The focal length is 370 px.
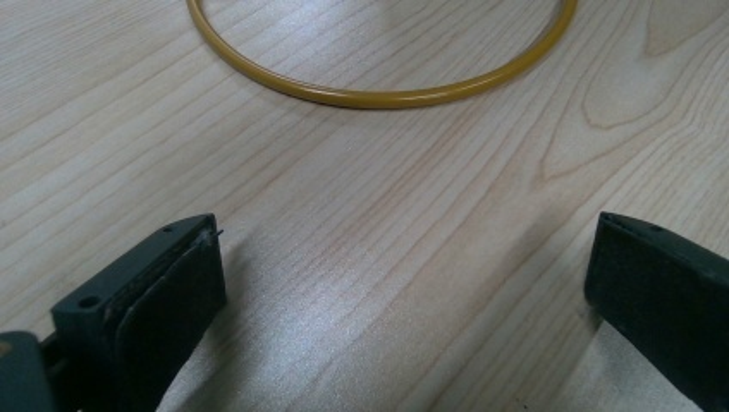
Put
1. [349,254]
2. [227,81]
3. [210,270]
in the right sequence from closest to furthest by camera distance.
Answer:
[210,270] < [349,254] < [227,81]

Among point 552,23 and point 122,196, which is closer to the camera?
point 122,196

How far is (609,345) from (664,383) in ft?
0.039

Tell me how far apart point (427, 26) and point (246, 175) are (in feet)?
0.290

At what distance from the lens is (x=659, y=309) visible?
63 mm

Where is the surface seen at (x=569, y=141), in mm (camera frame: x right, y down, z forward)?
(64, -20, 116)

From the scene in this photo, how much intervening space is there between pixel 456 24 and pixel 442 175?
0.068 m

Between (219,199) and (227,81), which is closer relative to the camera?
(219,199)

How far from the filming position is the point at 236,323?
9.3cm

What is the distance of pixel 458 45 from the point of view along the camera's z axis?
0.136 m

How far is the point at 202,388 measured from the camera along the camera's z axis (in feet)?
0.285

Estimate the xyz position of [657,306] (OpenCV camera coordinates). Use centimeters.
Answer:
(5.0, 1.7, 6.4)

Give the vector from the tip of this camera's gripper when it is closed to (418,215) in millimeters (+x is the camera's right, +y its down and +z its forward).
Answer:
(6, -5, -7)

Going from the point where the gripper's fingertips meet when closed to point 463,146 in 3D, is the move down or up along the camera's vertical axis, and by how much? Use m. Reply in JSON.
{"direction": "up", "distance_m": 0.026}

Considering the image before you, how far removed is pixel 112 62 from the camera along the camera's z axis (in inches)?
5.33

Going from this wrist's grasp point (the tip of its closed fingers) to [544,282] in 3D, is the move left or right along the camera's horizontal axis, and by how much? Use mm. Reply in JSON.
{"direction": "right", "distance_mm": 37}

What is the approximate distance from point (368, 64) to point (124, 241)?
9.6 cm

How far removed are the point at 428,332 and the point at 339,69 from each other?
9.2 cm

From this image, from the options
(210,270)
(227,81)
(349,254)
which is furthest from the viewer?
(227,81)

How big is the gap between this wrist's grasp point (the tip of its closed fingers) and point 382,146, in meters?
0.027

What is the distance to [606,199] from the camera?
0.107 m

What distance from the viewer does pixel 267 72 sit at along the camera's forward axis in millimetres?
126

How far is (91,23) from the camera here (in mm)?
145

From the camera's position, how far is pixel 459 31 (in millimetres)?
140

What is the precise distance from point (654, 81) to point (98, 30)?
0.671 ft

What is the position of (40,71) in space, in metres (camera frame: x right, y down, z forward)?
(-0.117, -0.049, 0.134)

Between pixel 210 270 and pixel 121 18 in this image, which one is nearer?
pixel 210 270
